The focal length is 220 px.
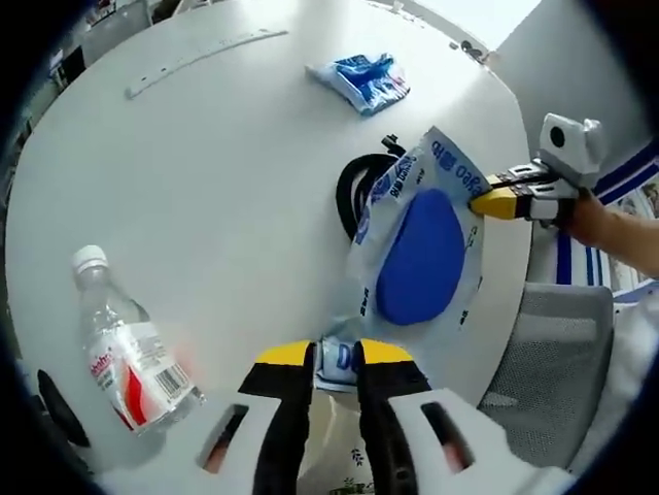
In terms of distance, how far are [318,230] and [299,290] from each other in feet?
0.147

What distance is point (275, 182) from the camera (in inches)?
6.16

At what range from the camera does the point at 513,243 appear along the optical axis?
0.232m

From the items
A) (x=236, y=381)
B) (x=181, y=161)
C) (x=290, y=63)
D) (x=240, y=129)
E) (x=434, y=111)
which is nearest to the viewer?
(x=236, y=381)

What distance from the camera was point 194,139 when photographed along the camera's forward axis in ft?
0.479

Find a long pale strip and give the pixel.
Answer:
(195, 58)

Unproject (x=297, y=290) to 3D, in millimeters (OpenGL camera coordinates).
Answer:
(-25, -29, -140)

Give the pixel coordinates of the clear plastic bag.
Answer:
(417,253)

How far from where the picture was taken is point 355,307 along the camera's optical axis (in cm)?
11.8

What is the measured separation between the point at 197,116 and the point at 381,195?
7.55 inches

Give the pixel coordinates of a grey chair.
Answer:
(550, 351)

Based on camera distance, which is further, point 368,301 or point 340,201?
point 340,201

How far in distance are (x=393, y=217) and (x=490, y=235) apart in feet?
0.547

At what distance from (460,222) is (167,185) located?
0.830ft

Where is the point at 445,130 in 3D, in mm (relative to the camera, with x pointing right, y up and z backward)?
(158, 167, -251)

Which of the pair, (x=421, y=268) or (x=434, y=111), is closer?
(x=421, y=268)

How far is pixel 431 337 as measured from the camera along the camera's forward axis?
0.147 metres

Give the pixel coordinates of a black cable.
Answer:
(355,191)

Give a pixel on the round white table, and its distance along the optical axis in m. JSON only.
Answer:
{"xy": [227, 165], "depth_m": 0.149}

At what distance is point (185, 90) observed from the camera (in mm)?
157

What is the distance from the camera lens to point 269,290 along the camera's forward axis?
135 mm

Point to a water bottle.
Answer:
(124, 356)

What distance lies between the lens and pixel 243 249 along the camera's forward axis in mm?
137
